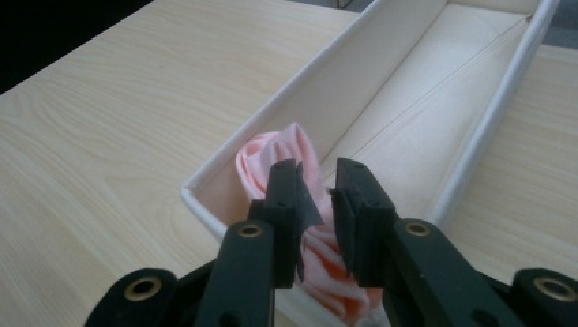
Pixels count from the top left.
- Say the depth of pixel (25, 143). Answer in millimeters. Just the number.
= 340
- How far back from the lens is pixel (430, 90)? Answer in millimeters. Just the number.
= 274
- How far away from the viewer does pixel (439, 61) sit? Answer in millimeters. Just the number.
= 295
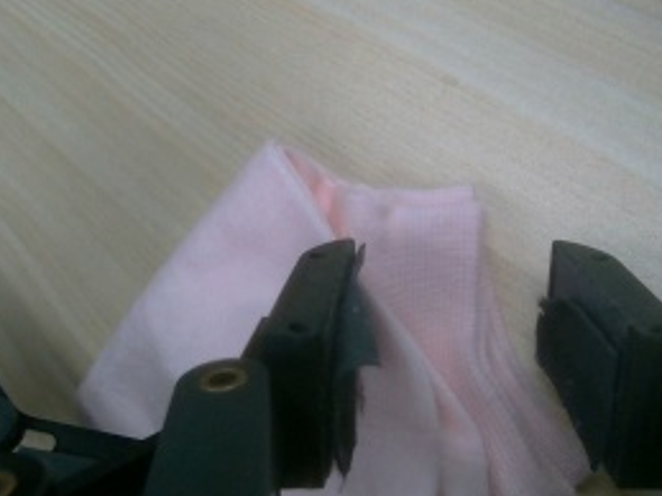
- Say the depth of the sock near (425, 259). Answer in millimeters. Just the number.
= 97
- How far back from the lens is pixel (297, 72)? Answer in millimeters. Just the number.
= 158
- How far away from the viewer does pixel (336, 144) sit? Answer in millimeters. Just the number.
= 146
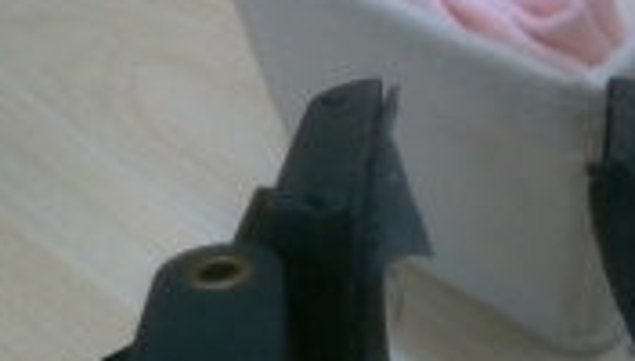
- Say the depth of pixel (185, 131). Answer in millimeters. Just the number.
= 272
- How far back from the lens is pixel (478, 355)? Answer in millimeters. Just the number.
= 209
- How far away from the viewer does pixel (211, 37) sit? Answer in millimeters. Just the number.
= 295
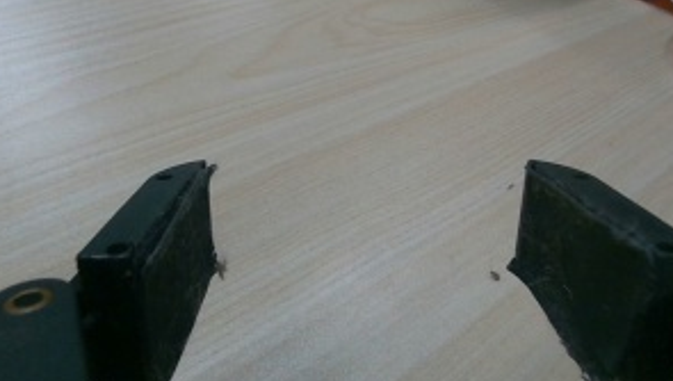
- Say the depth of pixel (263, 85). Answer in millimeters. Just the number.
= 203
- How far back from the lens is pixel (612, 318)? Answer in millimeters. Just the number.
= 76
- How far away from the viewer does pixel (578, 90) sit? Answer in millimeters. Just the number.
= 239
